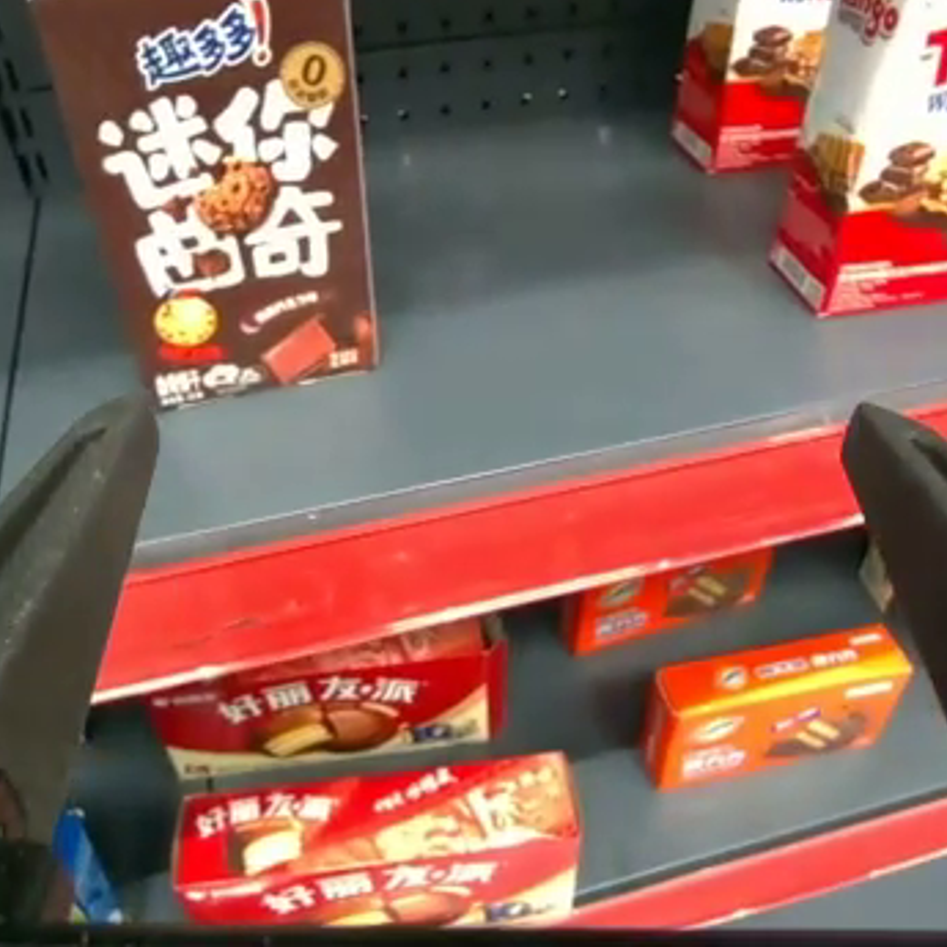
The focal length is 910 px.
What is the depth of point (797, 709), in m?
0.53
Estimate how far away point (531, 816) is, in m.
0.47
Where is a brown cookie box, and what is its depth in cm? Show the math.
Position in the image: (204, 179)
Opposite edges: (86, 185), (359, 161)
Span in pixels = sqrt((359 - 86)^2 + (185 - 161)^2) = 274 px
True span: about 7.8 cm
Distance = focal length * true span / span in pixels = 910 * 7.8 / 274 = 25.9 cm
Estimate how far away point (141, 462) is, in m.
0.12
